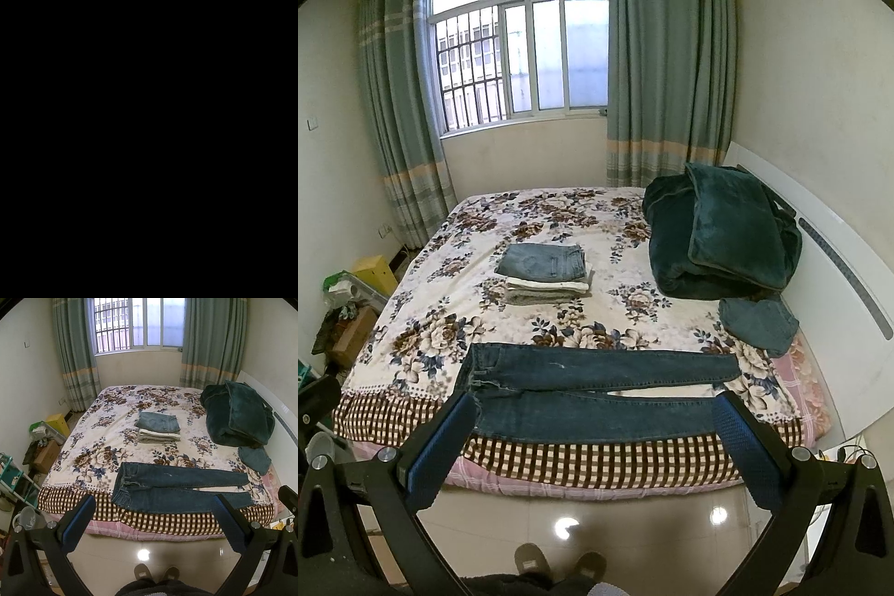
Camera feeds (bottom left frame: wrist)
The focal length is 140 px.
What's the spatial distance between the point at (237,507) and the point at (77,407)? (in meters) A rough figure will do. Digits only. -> 2.64
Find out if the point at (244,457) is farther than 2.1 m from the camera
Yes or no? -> No.
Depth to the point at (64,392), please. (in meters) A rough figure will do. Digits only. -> 1.99
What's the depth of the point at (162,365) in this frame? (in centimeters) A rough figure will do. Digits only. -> 177
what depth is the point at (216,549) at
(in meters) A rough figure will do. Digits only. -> 0.84
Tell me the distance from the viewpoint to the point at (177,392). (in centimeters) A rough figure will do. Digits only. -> 166
